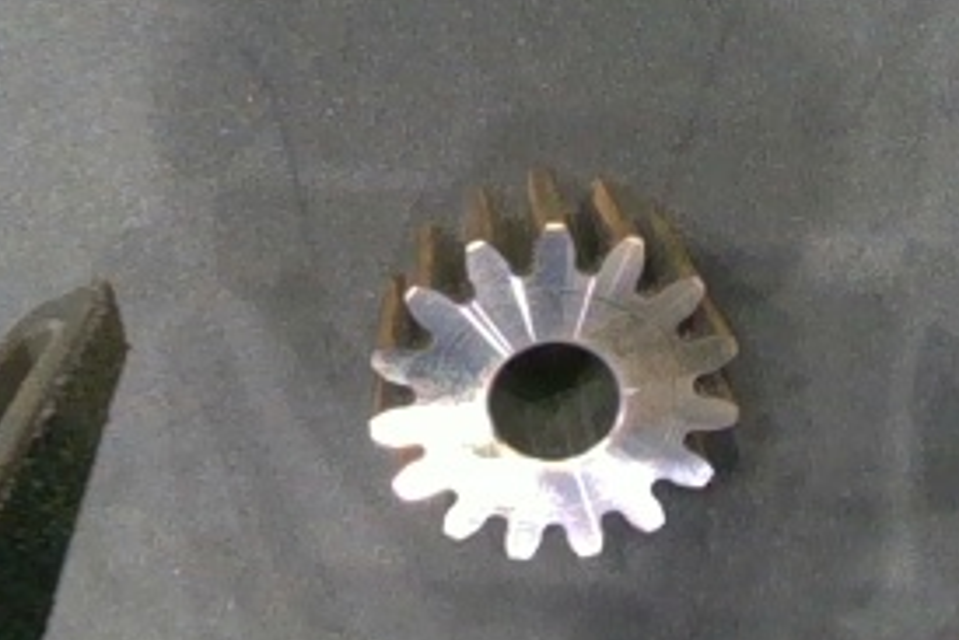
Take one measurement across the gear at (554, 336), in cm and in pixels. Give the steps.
Actual size ≈ 4.4 cm
Edges: (554, 180), (554, 526)
Size in the image = 526 - 180 = 346 px
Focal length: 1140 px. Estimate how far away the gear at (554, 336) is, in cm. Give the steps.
Depth = focal length · actual size / size in the image = 1140 · 4.4 / 346 = 14.5 cm
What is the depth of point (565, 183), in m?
0.148
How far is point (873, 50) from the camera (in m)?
0.142
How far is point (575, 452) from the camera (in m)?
0.143
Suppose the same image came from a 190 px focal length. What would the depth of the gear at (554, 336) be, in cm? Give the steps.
Depth = focal length · actual size / size in the image = 190 · 4.4 / 346 = 2.4 cm
